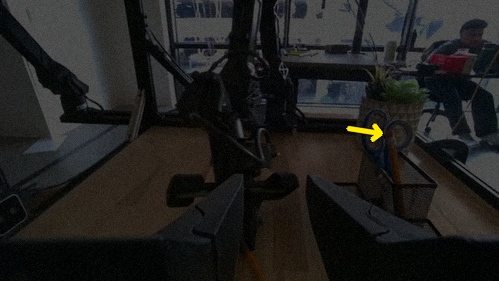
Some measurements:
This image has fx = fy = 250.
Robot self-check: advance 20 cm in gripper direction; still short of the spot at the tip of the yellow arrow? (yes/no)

Yes.

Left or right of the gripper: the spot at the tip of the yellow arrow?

For the spot at the tip of the yellow arrow, it's right.

